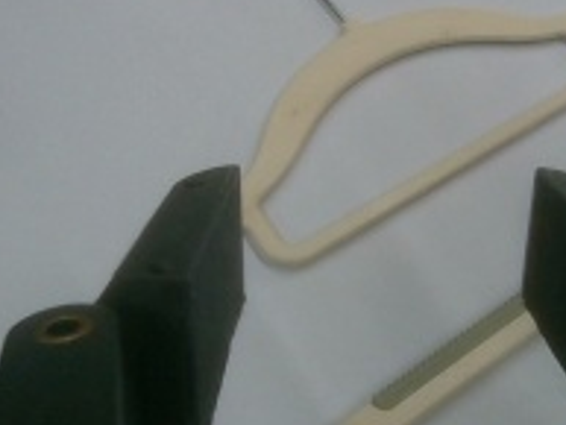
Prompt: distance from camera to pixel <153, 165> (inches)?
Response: It's roughly 8.6 inches from the lens.

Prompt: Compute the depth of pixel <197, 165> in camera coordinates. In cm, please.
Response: Approximately 21.9 centimetres.

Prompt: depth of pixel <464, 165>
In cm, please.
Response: Looks like 21.7 centimetres.

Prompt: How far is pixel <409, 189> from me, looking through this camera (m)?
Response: Around 0.213 metres.

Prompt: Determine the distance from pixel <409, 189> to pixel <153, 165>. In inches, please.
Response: Somewhere around 3.4 inches.

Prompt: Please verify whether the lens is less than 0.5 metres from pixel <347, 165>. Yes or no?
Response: Yes.

